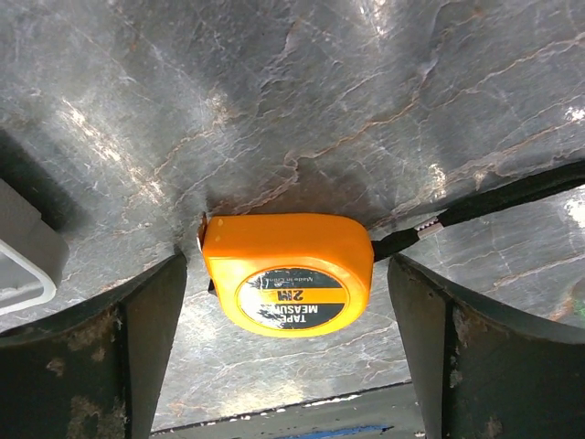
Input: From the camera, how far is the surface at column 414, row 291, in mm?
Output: 120 mm
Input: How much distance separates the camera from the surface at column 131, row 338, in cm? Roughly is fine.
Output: 10 cm
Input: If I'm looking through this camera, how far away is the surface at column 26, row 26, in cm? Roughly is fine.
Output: 9 cm
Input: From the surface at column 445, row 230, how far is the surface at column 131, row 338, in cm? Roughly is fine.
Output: 12 cm
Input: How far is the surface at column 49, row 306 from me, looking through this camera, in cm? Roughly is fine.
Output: 18 cm
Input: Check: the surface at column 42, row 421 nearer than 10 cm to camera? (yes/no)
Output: yes
